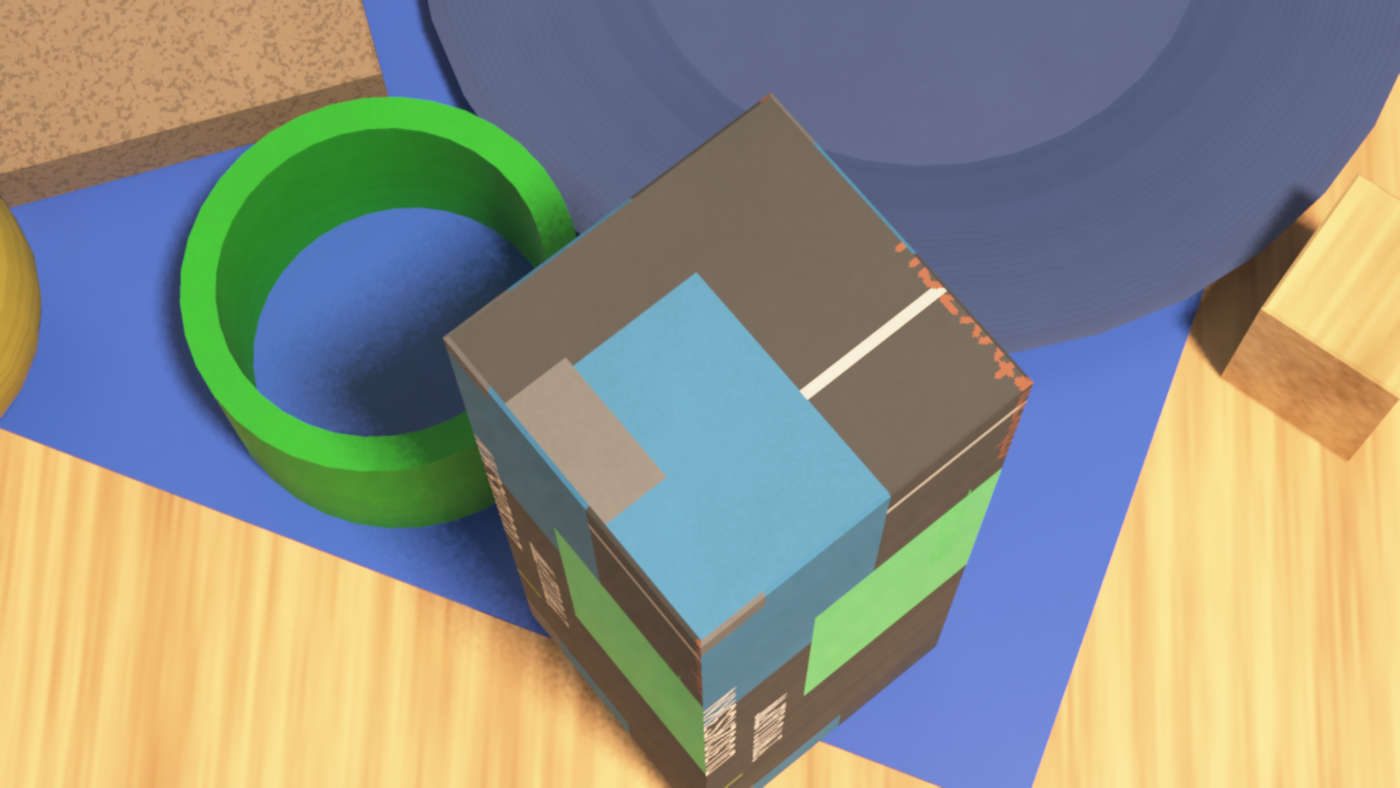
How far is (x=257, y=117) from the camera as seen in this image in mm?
612

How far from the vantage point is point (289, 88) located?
607 mm

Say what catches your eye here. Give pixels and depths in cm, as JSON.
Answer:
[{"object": "box", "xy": [738, 450], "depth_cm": 39.3}]

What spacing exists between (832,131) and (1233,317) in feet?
0.363

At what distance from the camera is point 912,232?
0.605 metres

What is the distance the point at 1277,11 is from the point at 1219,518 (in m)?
0.133

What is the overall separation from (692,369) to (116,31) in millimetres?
273

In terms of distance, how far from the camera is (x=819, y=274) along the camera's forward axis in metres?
0.403

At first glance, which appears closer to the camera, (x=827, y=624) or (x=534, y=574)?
(x=827, y=624)

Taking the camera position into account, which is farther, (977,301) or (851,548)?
(977,301)

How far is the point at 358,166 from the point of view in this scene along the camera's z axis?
23.30 inches

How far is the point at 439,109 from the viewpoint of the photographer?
57.5 cm

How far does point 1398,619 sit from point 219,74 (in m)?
0.317

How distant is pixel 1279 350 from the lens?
1.871 feet

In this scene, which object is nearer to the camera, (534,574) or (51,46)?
(534,574)

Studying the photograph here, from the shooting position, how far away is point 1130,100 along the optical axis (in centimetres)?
62.2

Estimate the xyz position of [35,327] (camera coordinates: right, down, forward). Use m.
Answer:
(-0.156, -0.016, 0.574)

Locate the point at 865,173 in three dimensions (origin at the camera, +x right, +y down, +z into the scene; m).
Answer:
(0.042, -0.055, 0.615)
